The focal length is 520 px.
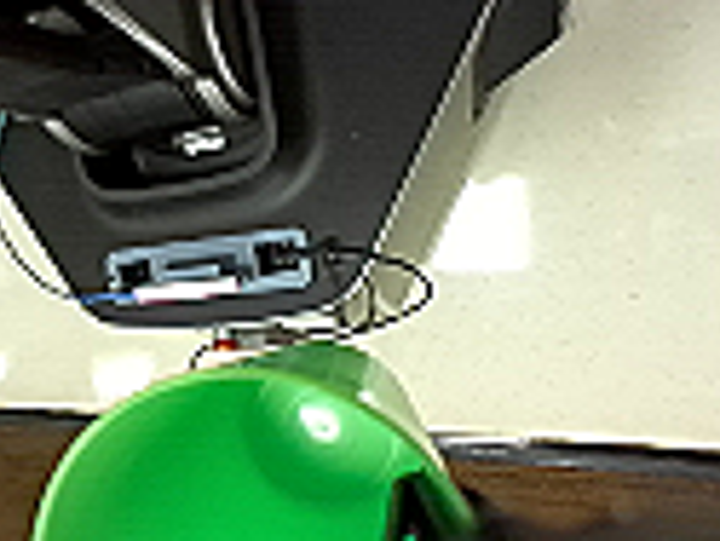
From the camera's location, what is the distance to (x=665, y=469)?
72.4cm

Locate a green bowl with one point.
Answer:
(244,463)

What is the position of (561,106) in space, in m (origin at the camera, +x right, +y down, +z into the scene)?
(0.259, -0.212, 0.674)

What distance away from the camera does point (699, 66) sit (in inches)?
24.70

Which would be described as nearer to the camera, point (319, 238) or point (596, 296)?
point (319, 238)

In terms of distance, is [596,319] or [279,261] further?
[596,319]

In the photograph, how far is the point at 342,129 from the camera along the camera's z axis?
1.376 ft

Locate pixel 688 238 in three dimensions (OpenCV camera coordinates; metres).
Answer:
(0.417, -0.040, 0.668)

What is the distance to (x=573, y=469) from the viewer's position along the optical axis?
2.493ft

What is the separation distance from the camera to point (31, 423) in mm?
1064

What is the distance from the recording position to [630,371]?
28.23 inches

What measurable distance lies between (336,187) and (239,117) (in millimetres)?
95

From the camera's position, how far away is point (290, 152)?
43.2 cm

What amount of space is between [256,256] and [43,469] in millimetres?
879

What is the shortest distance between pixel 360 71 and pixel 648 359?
0.563 m

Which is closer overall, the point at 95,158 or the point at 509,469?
the point at 95,158

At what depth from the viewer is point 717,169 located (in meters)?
0.645

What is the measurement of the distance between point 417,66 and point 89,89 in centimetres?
23.9
